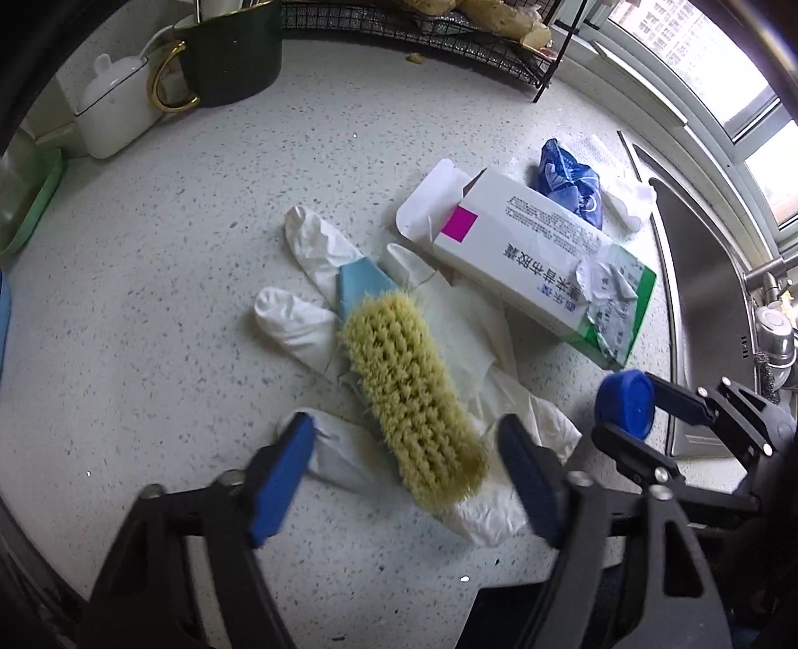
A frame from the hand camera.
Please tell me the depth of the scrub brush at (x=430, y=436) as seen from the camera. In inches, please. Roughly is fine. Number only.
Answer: 4
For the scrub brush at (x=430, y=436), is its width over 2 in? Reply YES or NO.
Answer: NO
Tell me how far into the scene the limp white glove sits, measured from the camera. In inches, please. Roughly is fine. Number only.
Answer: 6
